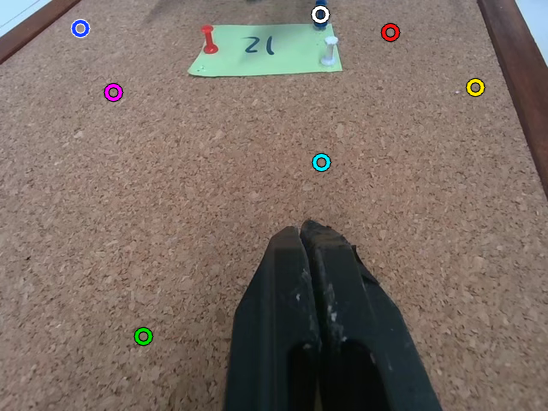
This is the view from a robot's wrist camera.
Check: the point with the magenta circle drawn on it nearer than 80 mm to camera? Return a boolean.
False
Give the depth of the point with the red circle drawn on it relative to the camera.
178 mm
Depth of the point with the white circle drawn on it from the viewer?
183 mm
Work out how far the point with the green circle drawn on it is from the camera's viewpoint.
89 mm
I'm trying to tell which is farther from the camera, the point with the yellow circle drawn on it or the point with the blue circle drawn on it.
The point with the blue circle drawn on it
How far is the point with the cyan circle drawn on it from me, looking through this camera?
123 mm
